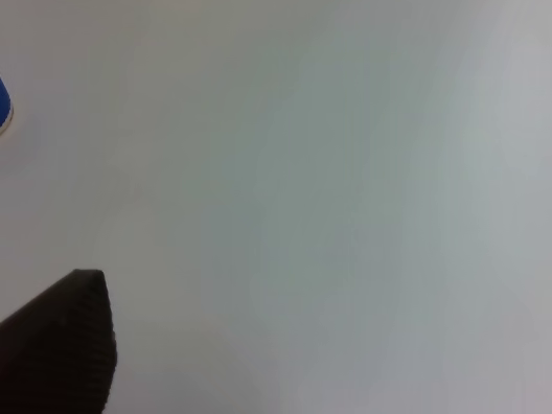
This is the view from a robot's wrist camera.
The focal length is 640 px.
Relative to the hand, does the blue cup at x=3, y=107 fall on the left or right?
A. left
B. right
A. left

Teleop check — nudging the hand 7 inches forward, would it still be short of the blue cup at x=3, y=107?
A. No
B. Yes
B. Yes

